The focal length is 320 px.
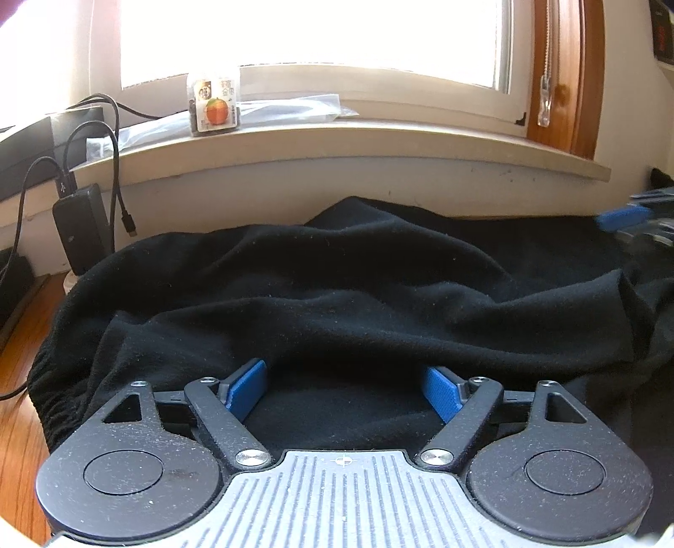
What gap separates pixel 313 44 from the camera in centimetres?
31.7

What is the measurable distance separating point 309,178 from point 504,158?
23.0 cm

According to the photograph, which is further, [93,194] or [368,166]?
[368,166]

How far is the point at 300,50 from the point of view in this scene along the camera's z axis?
0.318m

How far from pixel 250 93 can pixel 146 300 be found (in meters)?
0.284

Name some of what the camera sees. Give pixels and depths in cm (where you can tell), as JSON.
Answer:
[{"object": "beige window sill", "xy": [337, 143]}, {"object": "small orange-labelled packet", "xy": [215, 106], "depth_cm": 22.1}, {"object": "floor", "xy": [21, 337]}, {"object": "rumpled black fleece garment", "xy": [337, 287]}]

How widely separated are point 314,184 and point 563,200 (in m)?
0.438

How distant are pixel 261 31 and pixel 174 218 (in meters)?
0.269

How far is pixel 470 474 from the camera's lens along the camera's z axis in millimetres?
51

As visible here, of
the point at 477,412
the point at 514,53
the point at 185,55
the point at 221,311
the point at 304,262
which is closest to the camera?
the point at 477,412

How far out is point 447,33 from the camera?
1.128 ft

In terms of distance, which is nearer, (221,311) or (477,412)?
(477,412)

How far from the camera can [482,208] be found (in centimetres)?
39.1

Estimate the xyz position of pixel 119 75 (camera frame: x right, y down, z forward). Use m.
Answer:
(-0.286, -0.269, 0.241)

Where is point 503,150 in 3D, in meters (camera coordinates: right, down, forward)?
(0.185, -0.164, 0.308)

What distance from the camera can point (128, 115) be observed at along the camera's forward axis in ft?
0.881

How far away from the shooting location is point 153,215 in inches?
10.10

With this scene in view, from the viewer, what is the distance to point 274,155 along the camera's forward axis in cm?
24.4
